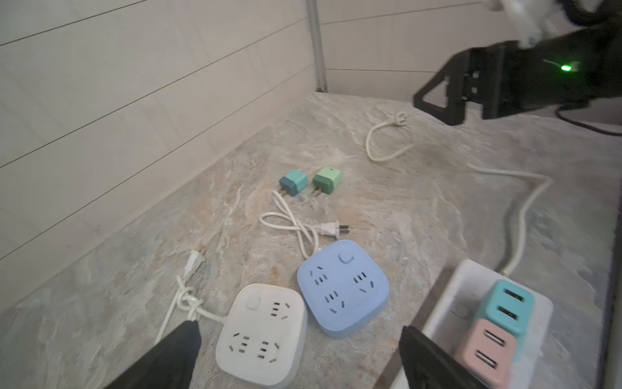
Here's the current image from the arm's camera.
Query: is the blue socket block at pixel (x=342, y=280) over 50 mm wide
Result: yes
Query: How far into the scene is the white socket block at pixel (x=260, y=345), counting from the camera? Tell me briefly.
Result: Estimated at 244 mm.
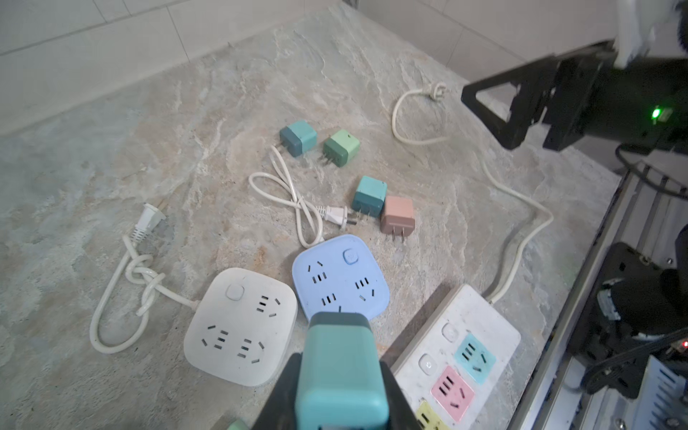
Query: is the blue cube socket at pixel (x=297, y=135) over 25 mm wide
Result: yes
Query: How far into the scene is the white power strip at pixel (x=448, y=369), counting from the camera? Tell me briefly.
Result: Estimated at 243 mm.
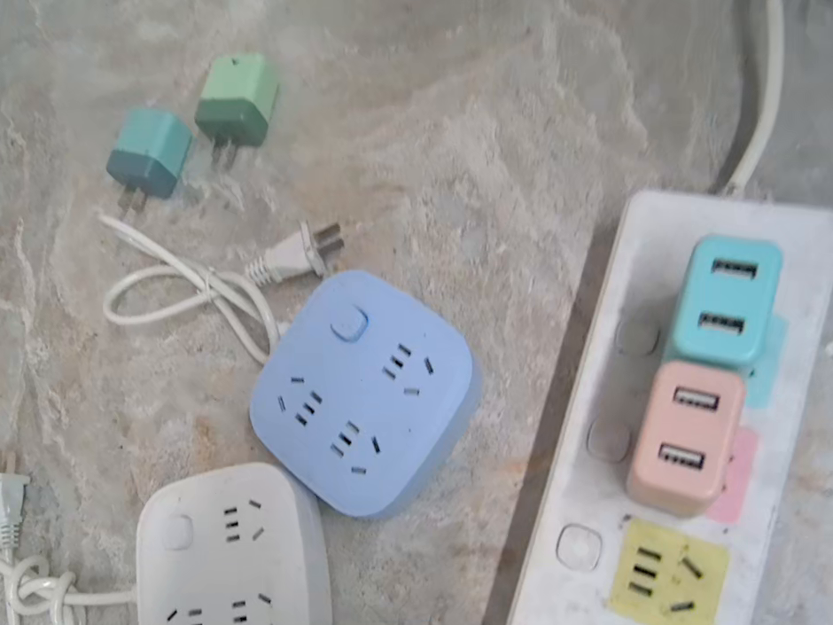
Query: How far into the scene is the blue cube socket at pixel (x=364, y=401), counting from the camera? Tell me briefly.
Result: Estimated at 281 mm.
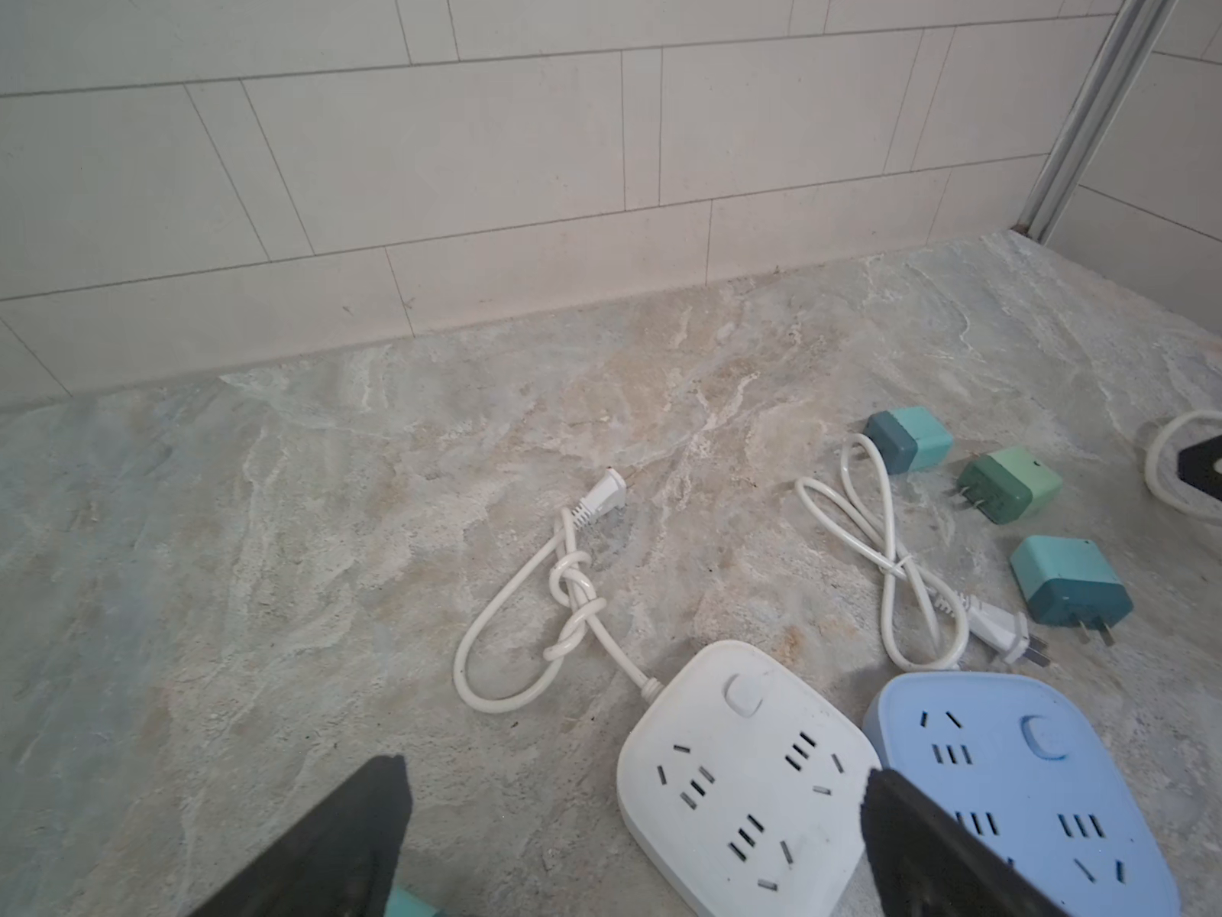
Query: How far into the scene is the white power strip at pixel (x=744, y=759), counting from the camera? Tell me briefly.
Result: Estimated at 223 mm.
